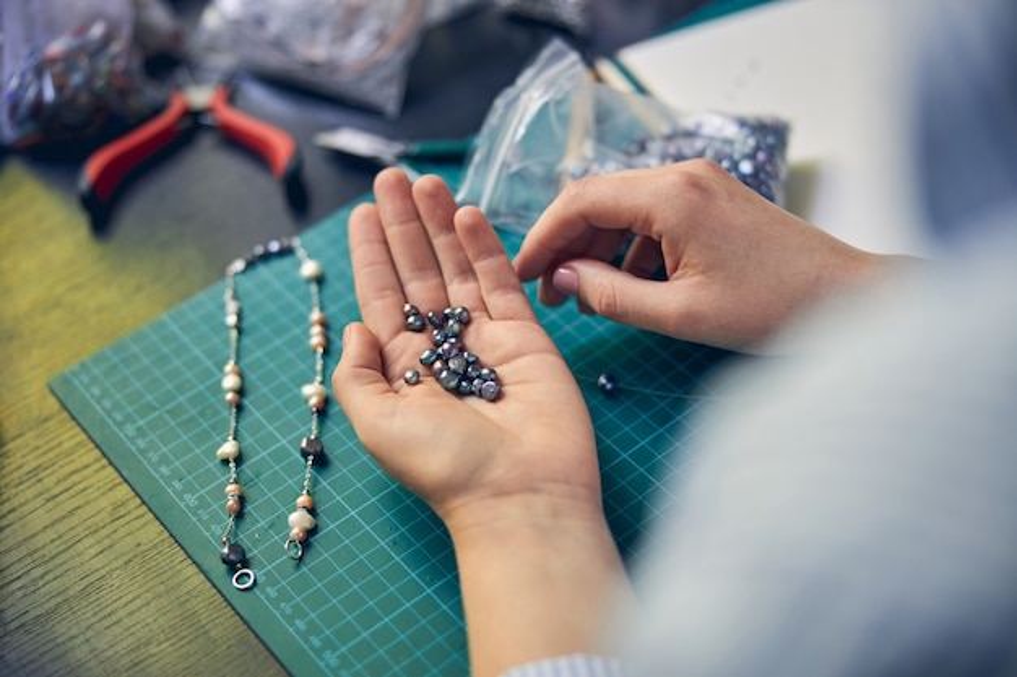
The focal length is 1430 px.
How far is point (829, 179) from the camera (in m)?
0.806
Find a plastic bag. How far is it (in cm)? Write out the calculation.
Position in the image: (600, 142)
Endpoints: (476, 142), (788, 132)
Size in pixels = √((788 - 476)² + (142 - 132)²) = 312 px
Physical size ≈ 17.4 cm
Depth = focal length × physical size / size in pixels = 1430 × 17.4 / 312 = 79.7 cm
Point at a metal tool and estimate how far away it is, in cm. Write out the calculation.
Position in the image: (174, 129)
Endpoints: (85, 163), (288, 133)
Size in pixels = √((288 - 85)² + (163 - 133)²) = 205 px
Physical size ≈ 12.1 cm
Depth = focal length × physical size / size in pixels = 1430 × 12.1 / 205 = 84.4 cm
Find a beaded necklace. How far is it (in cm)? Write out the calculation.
Position in the image: (233, 400)
Endpoints: (249, 588), (281, 241)
Size in pixels = √((281 - 249)² + (588 - 241)²) = 348 px
Physical size ≈ 16.9 cm
Depth = focal length × physical size / size in pixels = 1430 × 16.9 / 348 = 69.4 cm
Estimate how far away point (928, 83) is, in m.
0.741
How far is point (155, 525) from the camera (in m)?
0.676
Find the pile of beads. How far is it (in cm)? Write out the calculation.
Position in the image: (450, 354)
Endpoints: (411, 304), (488, 400)
Size in pixels = √((488 - 411)² + (400 - 304)²) = 123 px
Physical size ≈ 5.8 cm
Depth = focal length × physical size / size in pixels = 1430 × 5.8 / 123 = 67.4 cm
